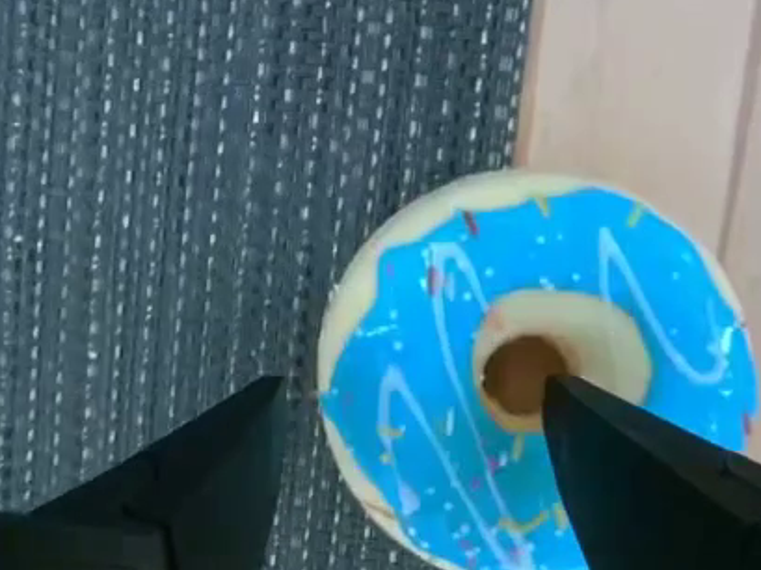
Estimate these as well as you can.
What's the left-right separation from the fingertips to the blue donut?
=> right 7 millimetres
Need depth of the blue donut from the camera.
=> approx. 108 millimetres
